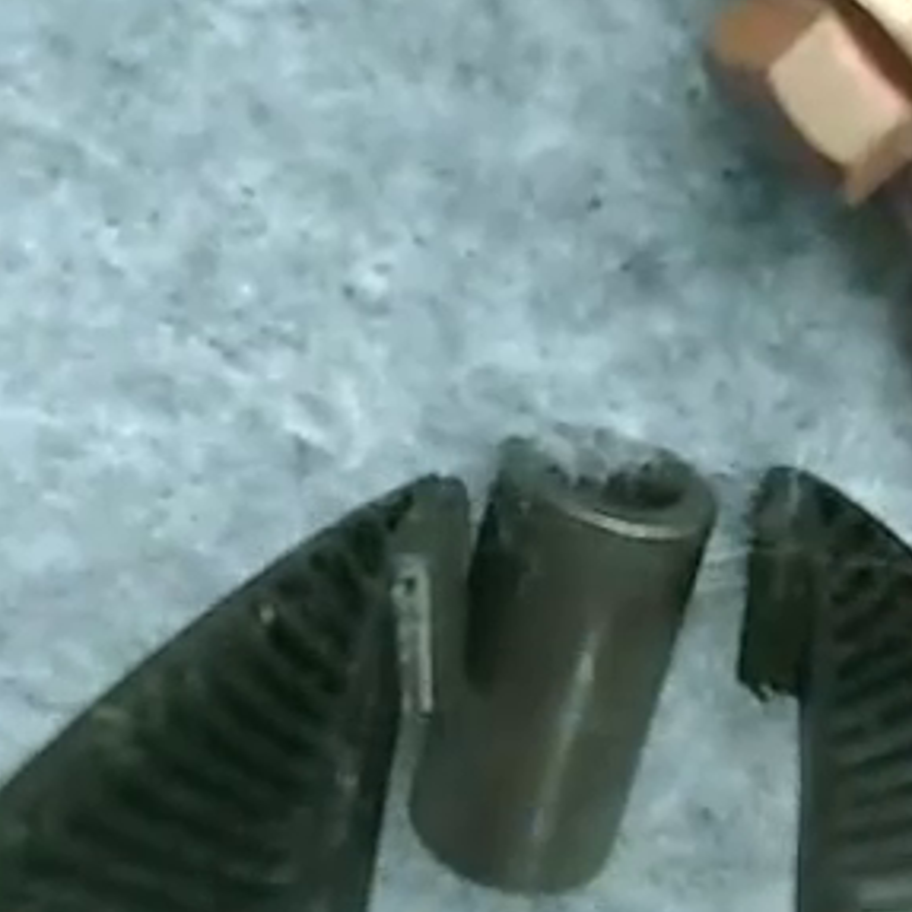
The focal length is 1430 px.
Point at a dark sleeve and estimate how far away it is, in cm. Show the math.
Pixel: (564, 665)
Edges: (462, 637), (660, 696)
Span in the image = sqrt((660 - 462)^2 + (696 - 637)^2) = 207 px
Physical span ≈ 1.7 cm
Distance from the camera = focal length * physical span / span in the image = 1430 * 1.7 / 207 = 11.7 cm
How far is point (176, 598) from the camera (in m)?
0.128
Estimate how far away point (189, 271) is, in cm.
12.0
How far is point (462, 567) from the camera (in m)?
0.114
